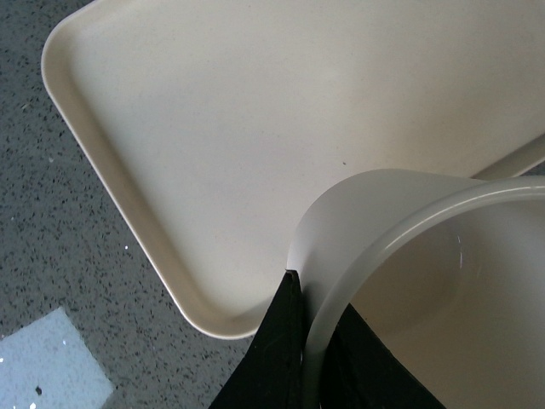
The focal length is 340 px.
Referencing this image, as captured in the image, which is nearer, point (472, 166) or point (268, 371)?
point (268, 371)

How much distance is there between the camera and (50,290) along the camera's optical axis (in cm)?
21.0

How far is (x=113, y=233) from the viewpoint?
21.1 cm

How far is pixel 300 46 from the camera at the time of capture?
8.40 inches

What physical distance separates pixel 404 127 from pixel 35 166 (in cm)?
23.3

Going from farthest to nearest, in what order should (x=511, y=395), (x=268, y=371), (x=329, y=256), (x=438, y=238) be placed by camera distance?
(x=438, y=238), (x=511, y=395), (x=329, y=256), (x=268, y=371)

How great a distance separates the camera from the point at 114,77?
214mm

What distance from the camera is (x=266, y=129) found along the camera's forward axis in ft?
0.70

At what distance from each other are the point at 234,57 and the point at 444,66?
0.13 m

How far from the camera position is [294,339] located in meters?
0.07

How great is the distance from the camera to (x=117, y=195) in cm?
20.7

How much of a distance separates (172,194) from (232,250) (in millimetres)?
51

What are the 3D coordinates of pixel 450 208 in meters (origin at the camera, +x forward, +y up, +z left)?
(0.063, 0.000, -0.033)

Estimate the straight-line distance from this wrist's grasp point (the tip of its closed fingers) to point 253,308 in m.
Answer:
0.12

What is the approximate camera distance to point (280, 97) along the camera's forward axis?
0.21 m

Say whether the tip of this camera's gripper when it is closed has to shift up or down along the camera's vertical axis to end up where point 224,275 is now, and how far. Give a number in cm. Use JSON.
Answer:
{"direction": "down", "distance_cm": 2.0}

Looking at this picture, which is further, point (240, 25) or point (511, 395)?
point (240, 25)

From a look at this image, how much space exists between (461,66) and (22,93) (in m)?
0.28

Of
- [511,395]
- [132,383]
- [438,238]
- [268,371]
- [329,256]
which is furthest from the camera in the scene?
[132,383]

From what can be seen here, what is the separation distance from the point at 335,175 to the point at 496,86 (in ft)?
0.38

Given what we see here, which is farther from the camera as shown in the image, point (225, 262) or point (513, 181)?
point (225, 262)

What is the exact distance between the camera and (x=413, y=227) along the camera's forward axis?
6.4 centimetres

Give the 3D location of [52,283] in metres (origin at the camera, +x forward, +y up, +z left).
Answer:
(0.210, -0.046, 0.137)

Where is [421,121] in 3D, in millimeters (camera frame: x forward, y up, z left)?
(212, 55, -93)

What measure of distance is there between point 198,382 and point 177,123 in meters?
0.16

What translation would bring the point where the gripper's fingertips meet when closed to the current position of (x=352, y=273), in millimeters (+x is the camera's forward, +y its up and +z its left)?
(-35, 9, -7)

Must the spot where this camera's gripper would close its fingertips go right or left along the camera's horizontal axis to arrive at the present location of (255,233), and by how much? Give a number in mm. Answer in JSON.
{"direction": "left", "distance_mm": 19}
